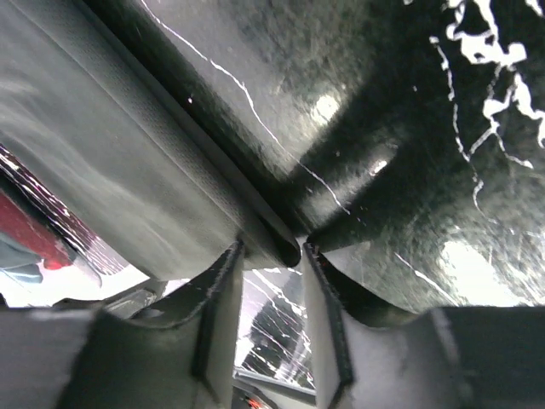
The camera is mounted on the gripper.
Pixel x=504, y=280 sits 0.10 meters from the camera.
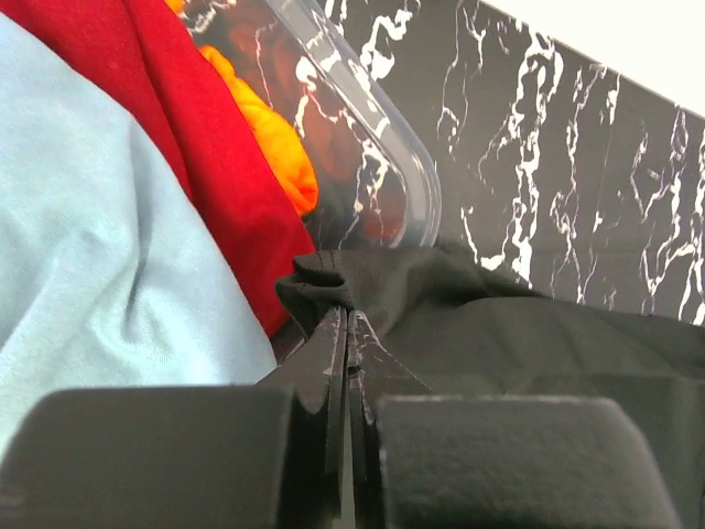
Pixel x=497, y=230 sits 0.32 meters from the camera.
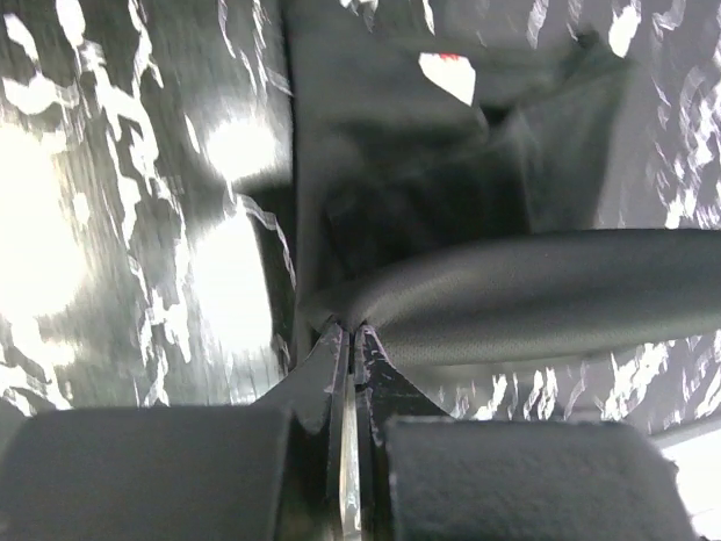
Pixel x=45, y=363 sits 0.22 meters from the camera.
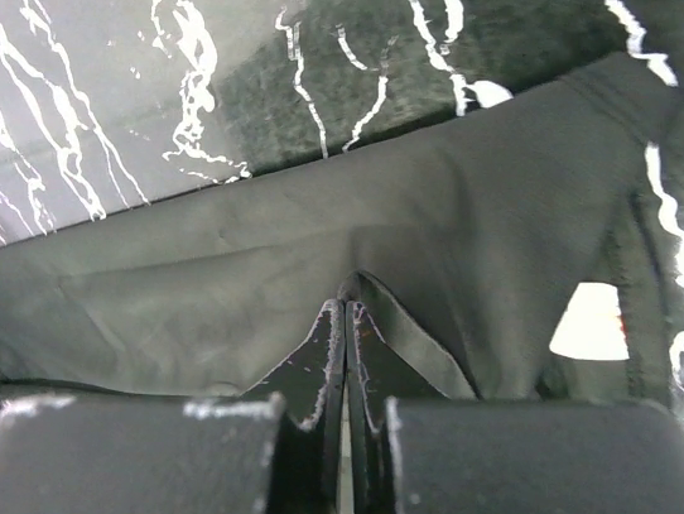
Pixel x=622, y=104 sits 0.14 meters from the camera.
